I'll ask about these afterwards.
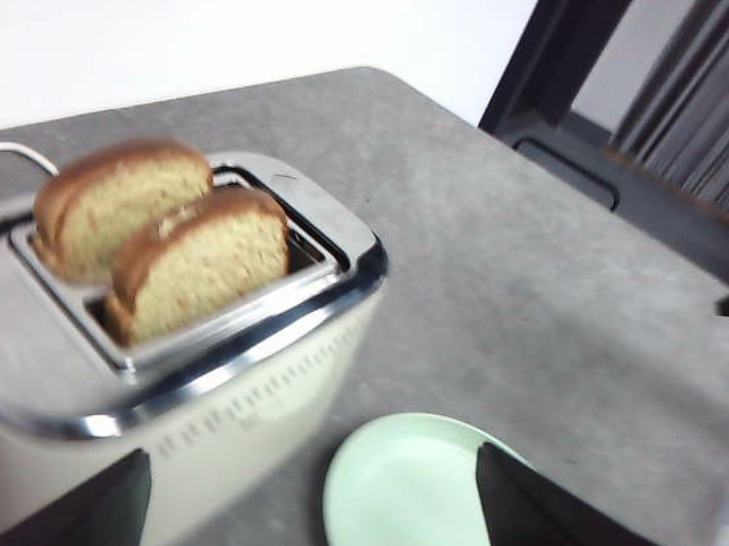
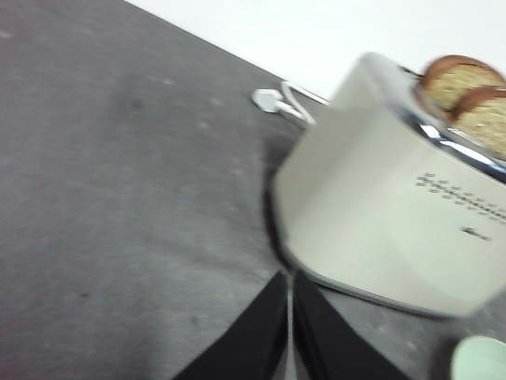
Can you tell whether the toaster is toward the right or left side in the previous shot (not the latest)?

left

